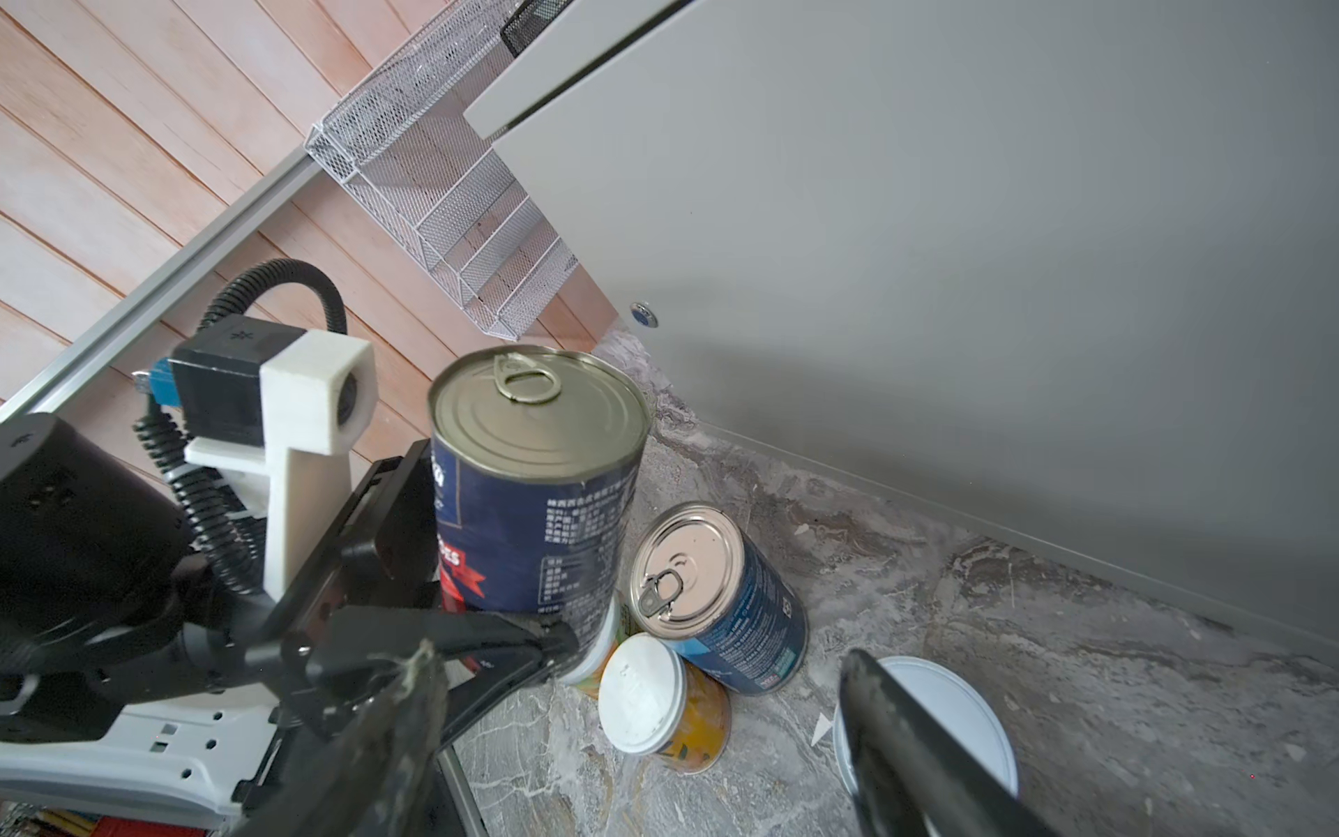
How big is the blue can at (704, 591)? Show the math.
Physical span ≈ 13.1 cm
Opposite edges: (647, 533), (790, 677)
Apparent span = √((790 - 647)² + (677 - 533)²) = 203 px
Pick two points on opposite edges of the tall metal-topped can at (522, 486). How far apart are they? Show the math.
Physical span ≈ 6.2 cm
Opposite edges: (432, 466), (628, 510)
Apparent span = √((628 - 432)² + (510 - 466)²) = 201 px
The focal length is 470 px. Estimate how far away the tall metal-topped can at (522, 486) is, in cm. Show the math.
Distance = focal length · physical span / apparent span = 470 · 6.2 / 201 = 14.5 cm
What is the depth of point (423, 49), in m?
0.542
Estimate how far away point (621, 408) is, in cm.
15.6
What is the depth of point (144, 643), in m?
0.175
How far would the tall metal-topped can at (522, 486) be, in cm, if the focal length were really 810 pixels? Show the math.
Distance = focal length · physical span / apparent span = 810 · 6.2 / 201 = 25.0 cm
